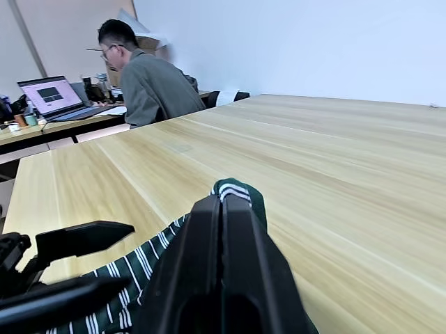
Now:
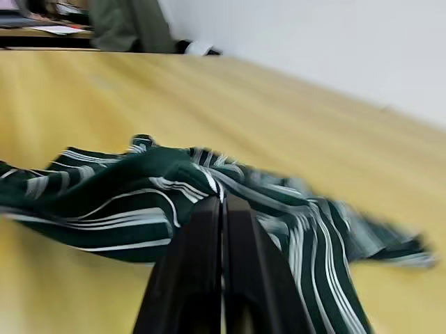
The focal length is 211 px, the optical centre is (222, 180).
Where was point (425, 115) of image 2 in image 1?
out of view
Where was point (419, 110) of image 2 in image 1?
out of view
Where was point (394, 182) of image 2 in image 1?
out of view
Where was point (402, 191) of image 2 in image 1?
out of view
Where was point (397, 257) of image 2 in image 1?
out of view
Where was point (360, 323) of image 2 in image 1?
out of view
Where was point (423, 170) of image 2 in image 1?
out of view
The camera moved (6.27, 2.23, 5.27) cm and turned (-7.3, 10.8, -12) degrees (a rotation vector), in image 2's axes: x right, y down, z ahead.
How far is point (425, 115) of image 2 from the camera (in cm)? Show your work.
In image 1: out of view, so can't triangulate
Estimated depth ≈ 54.7 cm
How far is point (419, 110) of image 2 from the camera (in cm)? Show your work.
In image 1: out of view, so can't triangulate
Estimated depth ≈ 55.5 cm
